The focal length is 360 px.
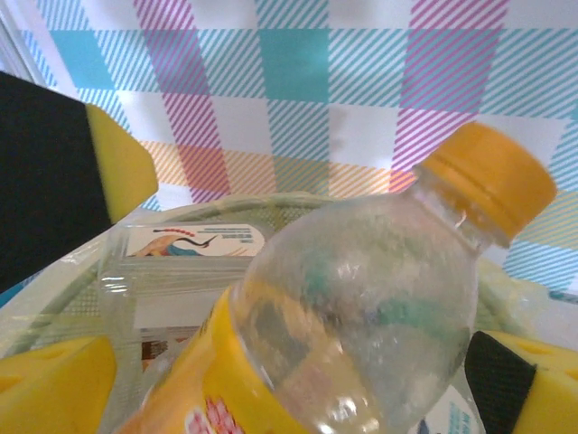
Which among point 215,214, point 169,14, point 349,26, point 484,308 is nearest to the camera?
point 484,308

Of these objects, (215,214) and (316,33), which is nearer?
(215,214)

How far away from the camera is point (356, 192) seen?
0.527 m

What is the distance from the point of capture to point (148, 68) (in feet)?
1.700

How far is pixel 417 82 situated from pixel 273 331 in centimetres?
39.5

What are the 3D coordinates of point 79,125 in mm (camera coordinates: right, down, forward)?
(-57, -26, 97)

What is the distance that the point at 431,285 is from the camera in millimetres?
86

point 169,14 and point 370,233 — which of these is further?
point 169,14

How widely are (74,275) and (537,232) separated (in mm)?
525

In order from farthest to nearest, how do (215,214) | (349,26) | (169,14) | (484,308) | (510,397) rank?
(169,14) → (349,26) → (215,214) → (484,308) → (510,397)

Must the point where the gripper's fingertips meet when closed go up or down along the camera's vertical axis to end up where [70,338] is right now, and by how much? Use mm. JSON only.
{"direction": "down", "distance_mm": 36}

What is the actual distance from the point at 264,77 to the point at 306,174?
0.152m

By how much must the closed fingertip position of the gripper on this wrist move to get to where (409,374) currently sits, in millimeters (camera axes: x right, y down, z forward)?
(29, 3, -8)

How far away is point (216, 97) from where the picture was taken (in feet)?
1.668

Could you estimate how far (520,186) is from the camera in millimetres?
86

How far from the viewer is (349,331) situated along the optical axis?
8.3 centimetres

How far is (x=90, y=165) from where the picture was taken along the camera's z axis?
99mm

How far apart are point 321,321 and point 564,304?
56.4cm

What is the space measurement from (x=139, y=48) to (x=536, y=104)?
50.7 cm

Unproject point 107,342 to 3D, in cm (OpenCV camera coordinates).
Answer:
(-4.5, 3.2, 9.0)

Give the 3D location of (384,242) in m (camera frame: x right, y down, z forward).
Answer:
(0.025, 0.006, 0.090)

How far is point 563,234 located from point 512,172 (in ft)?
1.561

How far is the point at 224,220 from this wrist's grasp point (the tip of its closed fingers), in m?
0.177

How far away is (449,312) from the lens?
88mm

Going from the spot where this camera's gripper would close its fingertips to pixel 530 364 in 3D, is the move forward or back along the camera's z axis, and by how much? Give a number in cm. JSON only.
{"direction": "back", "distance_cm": 2.2}

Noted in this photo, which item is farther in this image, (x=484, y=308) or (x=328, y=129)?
(x=328, y=129)

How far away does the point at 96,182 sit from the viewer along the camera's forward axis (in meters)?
0.100
